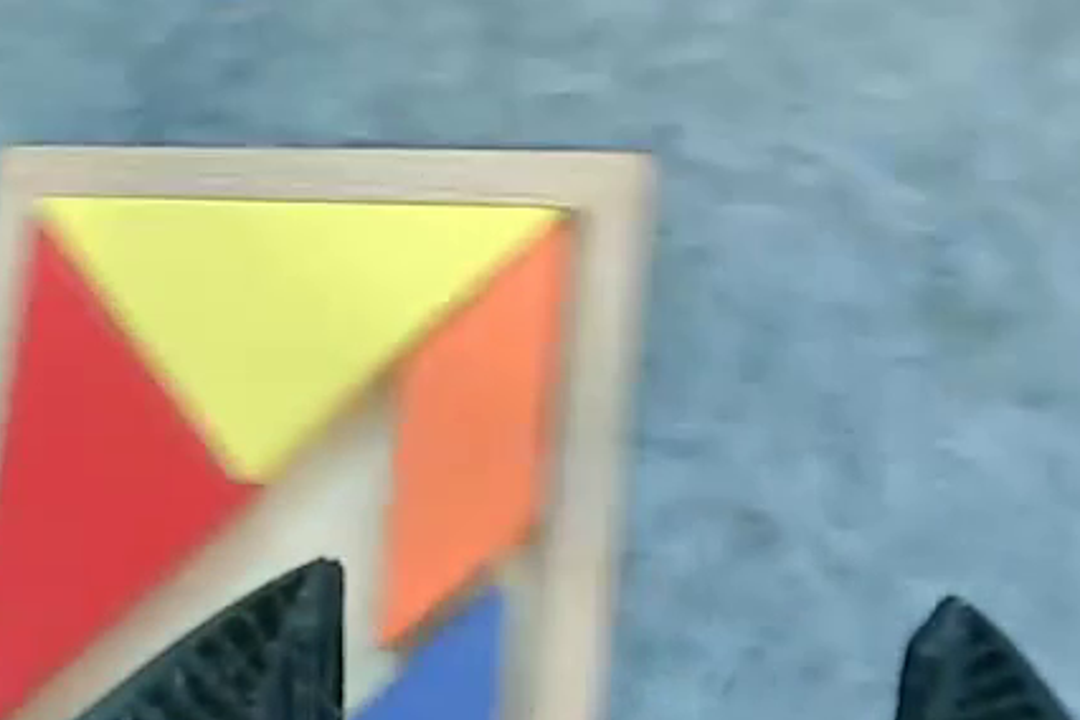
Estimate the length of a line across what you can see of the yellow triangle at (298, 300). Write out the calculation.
True size ≈ 4.3 cm
Opposite edges: (295, 448), (300, 205)
Size in pixels = √((300 − 295)² + (448 − 205)²) = 243 px
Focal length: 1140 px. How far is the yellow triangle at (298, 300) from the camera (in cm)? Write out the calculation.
Distance from the camera = focal length × true size ÷ size in pixels = 1140 × 4.3 ÷ 243 = 20.2 cm
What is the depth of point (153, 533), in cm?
19.5
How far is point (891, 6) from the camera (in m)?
0.191
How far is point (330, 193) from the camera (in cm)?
19.9
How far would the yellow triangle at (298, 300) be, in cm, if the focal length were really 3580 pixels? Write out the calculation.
Distance from the camera = focal length × true size ÷ size in pixels = 3580 × 4.3 ÷ 243 = 63.3 cm
